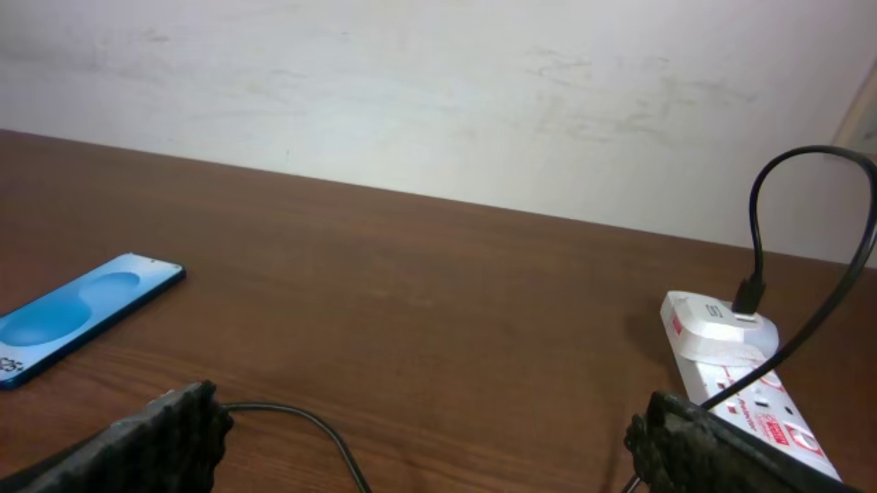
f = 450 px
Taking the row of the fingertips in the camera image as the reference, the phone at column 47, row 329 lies above it.
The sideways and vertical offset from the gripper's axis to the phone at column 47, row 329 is 295 millimetres to the left and 126 millimetres down.
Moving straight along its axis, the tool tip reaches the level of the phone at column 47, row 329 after 204 millimetres.
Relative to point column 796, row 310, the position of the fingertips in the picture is lower.
